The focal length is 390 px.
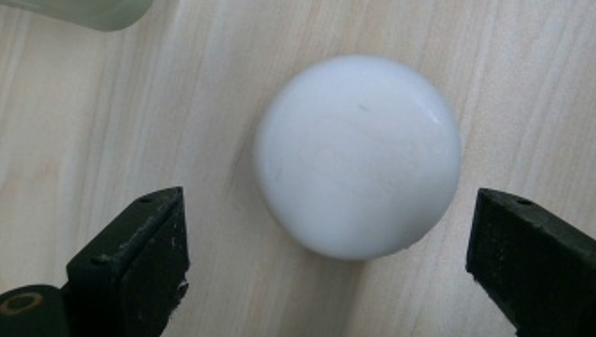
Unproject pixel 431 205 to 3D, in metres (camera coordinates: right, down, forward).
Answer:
(0.040, 0.011, 0.116)

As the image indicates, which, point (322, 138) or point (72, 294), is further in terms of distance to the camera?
point (322, 138)

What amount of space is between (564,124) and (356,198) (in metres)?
0.093

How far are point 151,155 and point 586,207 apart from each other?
0.170 metres

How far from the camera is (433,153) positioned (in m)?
0.115

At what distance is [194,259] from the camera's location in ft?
0.513

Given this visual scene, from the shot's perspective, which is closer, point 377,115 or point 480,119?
point 377,115

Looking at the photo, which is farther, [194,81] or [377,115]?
[194,81]

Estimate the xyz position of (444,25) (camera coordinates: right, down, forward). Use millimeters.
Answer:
(56, -54, 151)

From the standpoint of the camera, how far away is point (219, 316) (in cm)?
15.5

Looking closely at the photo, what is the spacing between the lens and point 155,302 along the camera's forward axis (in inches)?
2.99

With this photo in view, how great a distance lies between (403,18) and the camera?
0.152 metres

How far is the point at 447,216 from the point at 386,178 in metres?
0.050

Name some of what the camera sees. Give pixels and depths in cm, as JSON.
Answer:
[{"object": "white ball", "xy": [358, 156], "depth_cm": 11.6}]

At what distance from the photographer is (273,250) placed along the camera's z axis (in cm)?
15.4

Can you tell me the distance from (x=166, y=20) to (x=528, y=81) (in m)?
0.143

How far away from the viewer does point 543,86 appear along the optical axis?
0.148 metres

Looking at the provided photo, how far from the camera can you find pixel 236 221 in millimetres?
155
